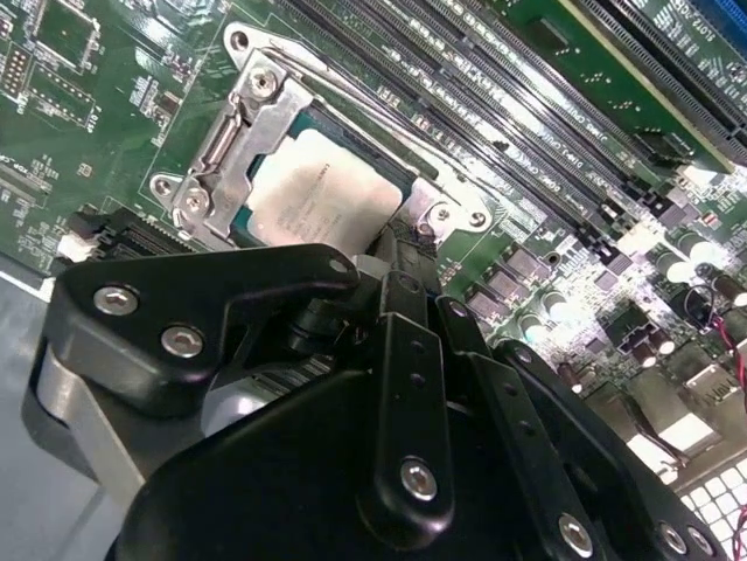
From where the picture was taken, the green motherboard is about 0.148 metres away.
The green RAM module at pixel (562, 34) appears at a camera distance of 0.113 metres.
